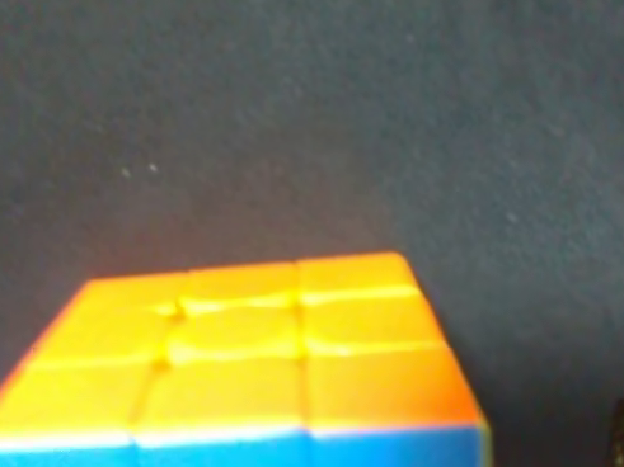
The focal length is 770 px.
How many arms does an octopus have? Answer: Eight arms
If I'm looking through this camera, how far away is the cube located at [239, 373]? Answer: 9.5 cm
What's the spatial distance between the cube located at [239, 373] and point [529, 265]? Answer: 6.7 cm
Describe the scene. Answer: A stickerless puzzle cube sits at the bottom of the view, with an orange-yellow face on top and a blue side partly visible. It rests against a plain dark surface with a few pale specks. The picture is blurry.
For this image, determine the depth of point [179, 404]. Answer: 8.9 cm
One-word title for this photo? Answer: Cube
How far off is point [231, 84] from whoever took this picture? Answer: 12.9 cm
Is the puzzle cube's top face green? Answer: No, it's orange-yellow.
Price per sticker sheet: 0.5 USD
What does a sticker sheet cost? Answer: 0.5 USD
